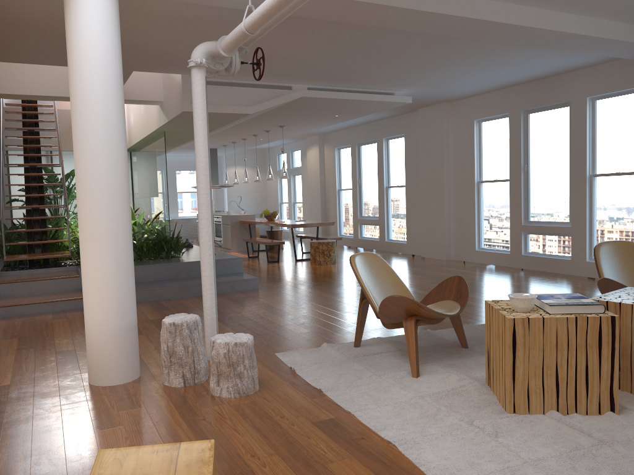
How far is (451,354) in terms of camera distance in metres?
3.96

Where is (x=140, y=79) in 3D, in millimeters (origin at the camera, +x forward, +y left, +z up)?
(7504, 2407, 2162)

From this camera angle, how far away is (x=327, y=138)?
528 inches

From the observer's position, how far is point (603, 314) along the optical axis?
2.81 metres

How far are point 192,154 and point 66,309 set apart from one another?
10.4m

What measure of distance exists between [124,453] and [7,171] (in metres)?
10.7

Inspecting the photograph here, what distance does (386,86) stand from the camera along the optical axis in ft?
25.6

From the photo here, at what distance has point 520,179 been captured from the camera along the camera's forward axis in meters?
8.13

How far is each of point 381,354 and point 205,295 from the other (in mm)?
1338

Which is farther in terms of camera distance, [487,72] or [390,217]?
[390,217]

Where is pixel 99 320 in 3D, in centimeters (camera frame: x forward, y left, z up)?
(350, 139, -53)

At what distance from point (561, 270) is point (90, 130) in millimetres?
6444

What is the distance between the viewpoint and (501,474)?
224 cm

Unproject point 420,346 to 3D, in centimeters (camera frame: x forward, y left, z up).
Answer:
(417, -79, -83)

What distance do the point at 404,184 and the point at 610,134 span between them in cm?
444

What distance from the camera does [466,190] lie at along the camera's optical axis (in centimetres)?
917

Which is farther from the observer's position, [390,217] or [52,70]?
[390,217]

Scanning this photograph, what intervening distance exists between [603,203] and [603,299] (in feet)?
14.4

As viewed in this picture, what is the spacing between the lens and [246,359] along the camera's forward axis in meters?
3.28

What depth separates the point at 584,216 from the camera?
721 cm

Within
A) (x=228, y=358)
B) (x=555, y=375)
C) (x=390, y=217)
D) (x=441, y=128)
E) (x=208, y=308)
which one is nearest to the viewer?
(x=555, y=375)

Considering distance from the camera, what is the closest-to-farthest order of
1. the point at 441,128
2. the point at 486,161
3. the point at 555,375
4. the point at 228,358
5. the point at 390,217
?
1. the point at 555,375
2. the point at 228,358
3. the point at 486,161
4. the point at 441,128
5. the point at 390,217
